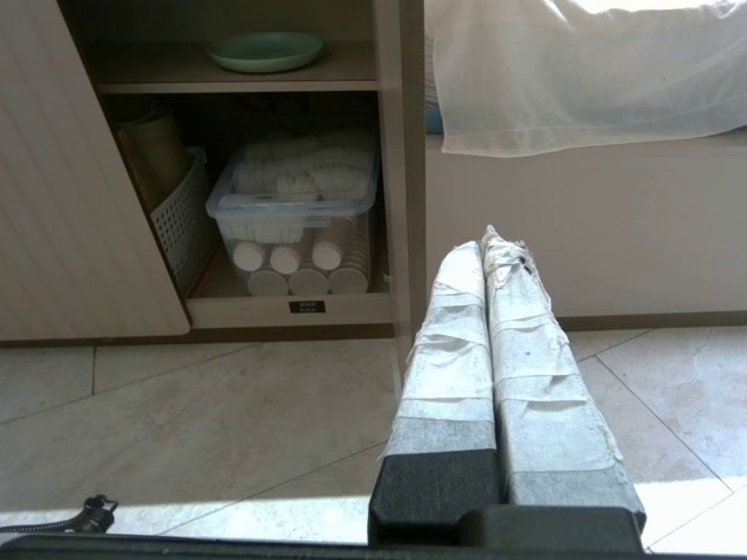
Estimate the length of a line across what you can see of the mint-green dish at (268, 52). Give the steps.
Actual size ≈ 20.7 cm
Opposite edges: (208, 52), (321, 52)
Size in pixels = 321 - 208 = 113 px
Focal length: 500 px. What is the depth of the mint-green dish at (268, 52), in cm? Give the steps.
Depth = focal length * actual size / size in pixels = 500 * 20.7 / 113 = 91.6 cm
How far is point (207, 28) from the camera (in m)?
0.977
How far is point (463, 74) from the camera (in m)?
0.762
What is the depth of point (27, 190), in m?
0.767
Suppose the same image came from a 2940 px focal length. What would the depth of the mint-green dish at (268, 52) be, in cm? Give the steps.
Depth = focal length * actual size / size in pixels = 2940 * 20.7 / 113 = 538.6 cm
